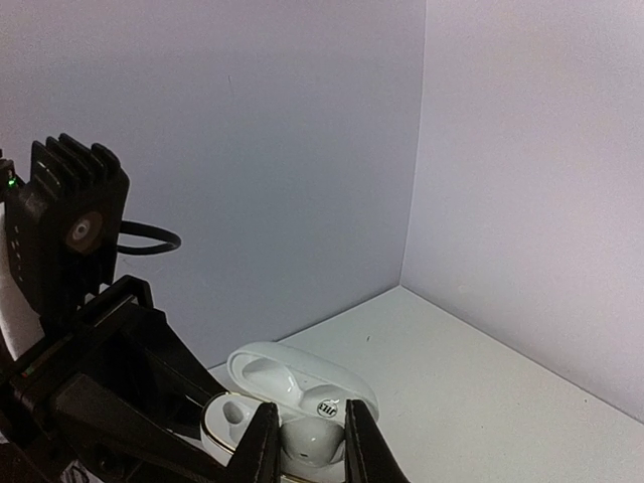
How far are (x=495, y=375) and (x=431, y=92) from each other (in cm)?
54.9

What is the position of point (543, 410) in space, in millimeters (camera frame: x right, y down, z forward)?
(377, 276, 438)

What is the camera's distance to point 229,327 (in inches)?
21.23

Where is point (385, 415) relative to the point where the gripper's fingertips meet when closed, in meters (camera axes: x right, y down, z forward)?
(0.106, 0.204, 0.370)

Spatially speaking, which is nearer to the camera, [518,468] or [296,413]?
[296,413]

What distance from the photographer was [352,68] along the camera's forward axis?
509mm

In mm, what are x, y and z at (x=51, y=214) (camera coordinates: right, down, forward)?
(-67, -7, 71)

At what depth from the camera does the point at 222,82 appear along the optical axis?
0.394 m

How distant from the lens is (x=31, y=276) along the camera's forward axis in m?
0.076

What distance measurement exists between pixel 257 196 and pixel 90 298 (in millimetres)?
365

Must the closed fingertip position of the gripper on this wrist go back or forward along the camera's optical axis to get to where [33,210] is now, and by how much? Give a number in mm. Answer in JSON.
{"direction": "back", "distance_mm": 28}

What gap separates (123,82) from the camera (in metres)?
0.319

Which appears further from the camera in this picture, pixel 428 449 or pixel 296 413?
pixel 428 449

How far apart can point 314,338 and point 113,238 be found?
0.554m

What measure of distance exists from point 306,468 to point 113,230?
0.321ft

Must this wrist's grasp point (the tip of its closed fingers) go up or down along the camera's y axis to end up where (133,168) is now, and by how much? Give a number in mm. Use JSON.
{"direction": "up", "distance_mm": 139}

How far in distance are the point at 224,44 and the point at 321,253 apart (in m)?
0.377

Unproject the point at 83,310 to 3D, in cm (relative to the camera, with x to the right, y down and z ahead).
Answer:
(-10.5, 3.1, 13.0)

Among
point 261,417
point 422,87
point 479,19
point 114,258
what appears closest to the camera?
point 261,417

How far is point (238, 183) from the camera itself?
1.523 ft

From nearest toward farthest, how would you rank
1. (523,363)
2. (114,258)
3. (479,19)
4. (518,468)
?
1. (114,258)
2. (518,468)
3. (479,19)
4. (523,363)

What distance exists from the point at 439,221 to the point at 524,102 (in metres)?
0.303

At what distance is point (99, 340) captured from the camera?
0.395 ft

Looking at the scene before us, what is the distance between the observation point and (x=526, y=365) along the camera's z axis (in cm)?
53.7

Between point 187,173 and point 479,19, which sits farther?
point 479,19

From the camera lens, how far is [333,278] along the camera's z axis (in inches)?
25.82

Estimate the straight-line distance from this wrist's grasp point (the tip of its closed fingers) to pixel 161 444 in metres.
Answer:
0.054
